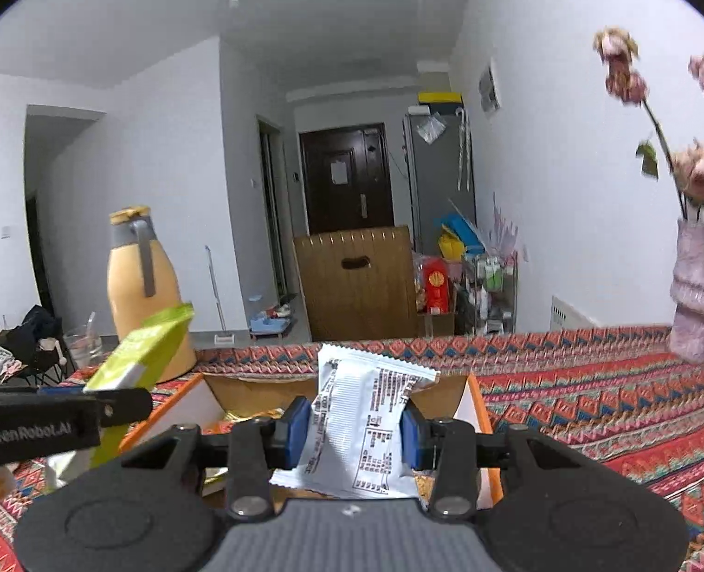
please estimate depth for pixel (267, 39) About 258.5 cm.
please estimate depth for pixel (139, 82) About 239.4 cm.
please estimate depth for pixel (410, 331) About 117.9 cm.
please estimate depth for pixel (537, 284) About 155.3 cm.
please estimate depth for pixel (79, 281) About 292.1 cm.
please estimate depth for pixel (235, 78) About 267.2 cm.
